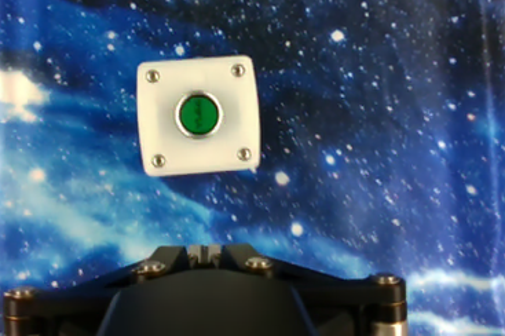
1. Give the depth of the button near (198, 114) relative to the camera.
36.6 cm
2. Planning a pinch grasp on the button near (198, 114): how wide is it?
2.5 cm
